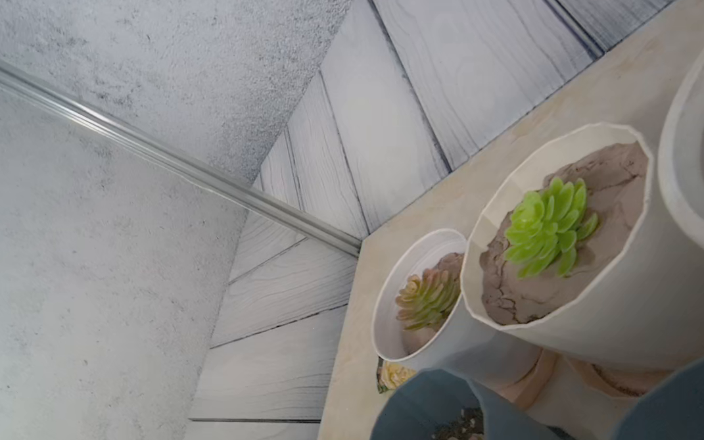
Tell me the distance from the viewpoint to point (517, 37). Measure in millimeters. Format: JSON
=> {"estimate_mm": 594}
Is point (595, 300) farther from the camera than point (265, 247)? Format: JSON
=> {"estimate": false}
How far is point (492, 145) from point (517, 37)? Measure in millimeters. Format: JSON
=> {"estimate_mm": 128}
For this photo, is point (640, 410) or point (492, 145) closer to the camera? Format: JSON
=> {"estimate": "point (640, 410)"}
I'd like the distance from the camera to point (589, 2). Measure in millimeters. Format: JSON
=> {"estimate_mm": 548}
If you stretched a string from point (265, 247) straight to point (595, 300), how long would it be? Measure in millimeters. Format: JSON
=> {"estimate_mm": 681}
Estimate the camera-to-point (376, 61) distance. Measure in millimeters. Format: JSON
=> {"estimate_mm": 669}
